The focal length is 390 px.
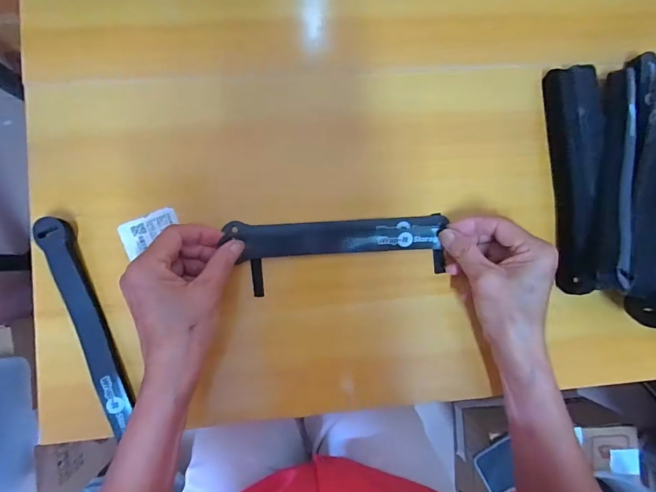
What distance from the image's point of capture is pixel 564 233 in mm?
350

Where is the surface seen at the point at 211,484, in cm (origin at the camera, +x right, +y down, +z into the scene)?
(-12.7, 26.1, 42.6)

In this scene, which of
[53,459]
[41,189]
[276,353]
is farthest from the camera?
[53,459]

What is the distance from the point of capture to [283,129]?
0.355 meters

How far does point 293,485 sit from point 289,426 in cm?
8.6

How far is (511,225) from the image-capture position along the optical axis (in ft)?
1.020

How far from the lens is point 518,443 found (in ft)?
1.017

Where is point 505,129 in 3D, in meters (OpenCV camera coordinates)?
(0.174, -0.114, 0.378)

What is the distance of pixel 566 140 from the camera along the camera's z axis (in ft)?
1.140

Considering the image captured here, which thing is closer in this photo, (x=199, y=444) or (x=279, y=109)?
(x=279, y=109)

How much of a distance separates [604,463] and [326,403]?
58.5cm

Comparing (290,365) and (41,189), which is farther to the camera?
(290,365)

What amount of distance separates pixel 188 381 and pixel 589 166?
36.7cm

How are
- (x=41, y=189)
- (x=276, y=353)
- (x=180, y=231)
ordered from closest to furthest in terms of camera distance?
1. (x=180, y=231)
2. (x=41, y=189)
3. (x=276, y=353)

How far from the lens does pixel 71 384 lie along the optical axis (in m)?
0.345

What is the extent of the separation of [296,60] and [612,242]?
309 millimetres

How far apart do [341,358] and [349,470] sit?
0.371ft

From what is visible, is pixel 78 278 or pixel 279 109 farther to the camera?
pixel 279 109

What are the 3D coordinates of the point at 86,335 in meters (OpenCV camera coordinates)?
(-0.193, 0.072, 0.313)

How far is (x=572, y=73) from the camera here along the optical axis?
0.347 meters

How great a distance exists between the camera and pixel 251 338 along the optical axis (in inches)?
14.98

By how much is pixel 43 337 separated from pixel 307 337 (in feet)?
0.751

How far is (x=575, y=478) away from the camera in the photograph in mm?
287
